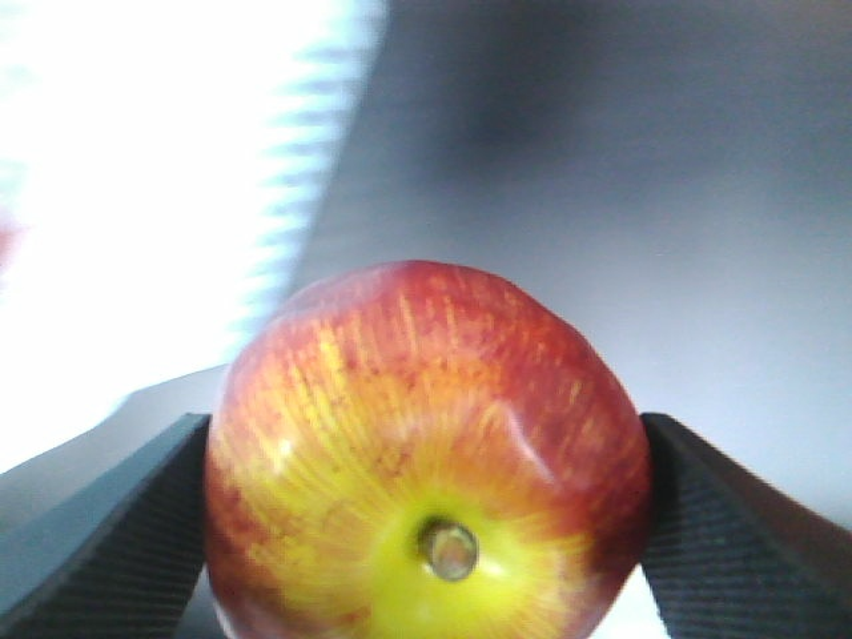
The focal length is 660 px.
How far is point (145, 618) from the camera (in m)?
0.09
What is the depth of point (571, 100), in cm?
28.2
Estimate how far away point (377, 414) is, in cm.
9.5
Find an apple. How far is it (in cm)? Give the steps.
Location: (427, 466)
Edges: (208, 449), (647, 449)
Size in pixels = 647 - 208 = 439 px
Physical size ~ 6.8 cm
Depth = focal length * physical size / size in pixels = 660 * 6.8 / 439 = 10.2 cm
